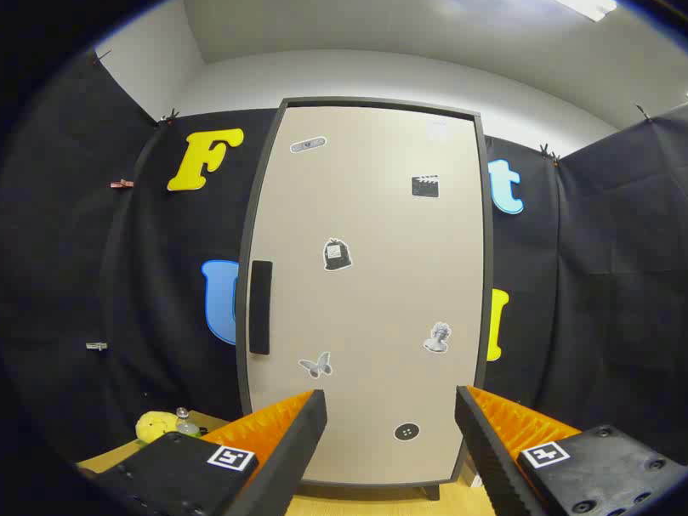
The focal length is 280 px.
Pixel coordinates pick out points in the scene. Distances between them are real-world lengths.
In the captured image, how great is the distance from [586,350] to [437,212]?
895 millimetres

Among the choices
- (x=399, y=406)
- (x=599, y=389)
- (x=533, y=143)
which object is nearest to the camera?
(x=399, y=406)

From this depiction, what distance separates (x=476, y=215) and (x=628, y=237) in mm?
740

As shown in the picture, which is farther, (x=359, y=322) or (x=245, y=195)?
(x=245, y=195)

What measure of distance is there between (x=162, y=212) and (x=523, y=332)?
1444mm

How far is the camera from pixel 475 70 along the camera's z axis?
1062 mm

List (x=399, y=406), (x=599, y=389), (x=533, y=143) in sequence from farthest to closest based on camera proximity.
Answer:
(x=533, y=143)
(x=599, y=389)
(x=399, y=406)

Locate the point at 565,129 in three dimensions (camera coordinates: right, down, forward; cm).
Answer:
(115.6, -85.7, 100.5)

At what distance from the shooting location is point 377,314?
379mm

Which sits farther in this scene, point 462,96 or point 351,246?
point 462,96

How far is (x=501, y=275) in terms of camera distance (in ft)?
2.92

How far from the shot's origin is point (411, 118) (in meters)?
0.42

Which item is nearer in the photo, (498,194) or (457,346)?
(457,346)

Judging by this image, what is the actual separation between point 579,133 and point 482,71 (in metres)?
0.69

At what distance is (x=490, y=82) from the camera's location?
41.37 inches

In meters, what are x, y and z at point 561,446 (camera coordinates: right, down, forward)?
(0.067, 0.071, 0.048)

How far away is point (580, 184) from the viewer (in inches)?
31.51

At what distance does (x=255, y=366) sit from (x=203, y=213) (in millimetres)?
705

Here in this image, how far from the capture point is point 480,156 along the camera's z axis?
0.41 m

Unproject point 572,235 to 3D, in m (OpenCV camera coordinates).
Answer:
(0.901, -0.125, 0.838)

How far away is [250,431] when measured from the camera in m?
0.10

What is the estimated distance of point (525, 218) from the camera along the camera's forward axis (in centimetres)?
91.0

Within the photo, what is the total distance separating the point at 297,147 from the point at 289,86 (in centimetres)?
93.7
